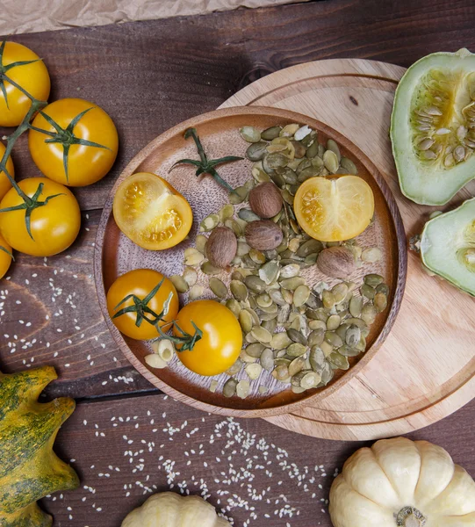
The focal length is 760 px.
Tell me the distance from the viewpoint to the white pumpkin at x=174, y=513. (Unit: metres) Approx. 0.50 m.
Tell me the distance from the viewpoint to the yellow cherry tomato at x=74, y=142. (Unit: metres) Approx. 0.46 m.
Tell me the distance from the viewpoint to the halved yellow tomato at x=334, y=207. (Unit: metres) Approx. 0.45 m.
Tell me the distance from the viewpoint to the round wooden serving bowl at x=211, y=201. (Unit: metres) Approx. 0.49 m.
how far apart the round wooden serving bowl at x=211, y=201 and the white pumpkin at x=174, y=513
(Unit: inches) Approx. 8 in.
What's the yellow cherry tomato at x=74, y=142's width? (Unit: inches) Approx. 2 in.
